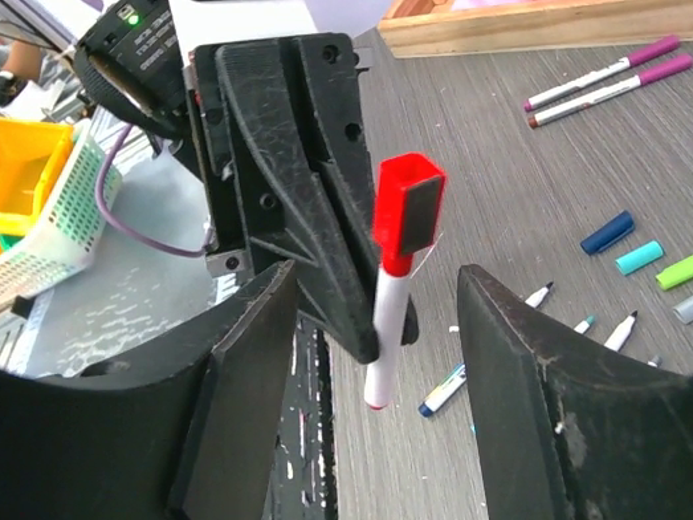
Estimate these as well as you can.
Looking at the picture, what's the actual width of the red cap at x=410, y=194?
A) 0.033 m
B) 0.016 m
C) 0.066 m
B) 0.016 m
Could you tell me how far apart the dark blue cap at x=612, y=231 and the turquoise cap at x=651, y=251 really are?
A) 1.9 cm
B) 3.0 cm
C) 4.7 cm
B) 3.0 cm
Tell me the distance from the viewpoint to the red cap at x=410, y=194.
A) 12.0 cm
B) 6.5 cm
A) 12.0 cm
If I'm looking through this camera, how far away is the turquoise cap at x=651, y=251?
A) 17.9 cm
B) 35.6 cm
B) 35.6 cm
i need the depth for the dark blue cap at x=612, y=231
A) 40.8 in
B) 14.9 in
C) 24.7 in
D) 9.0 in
B) 14.9 in
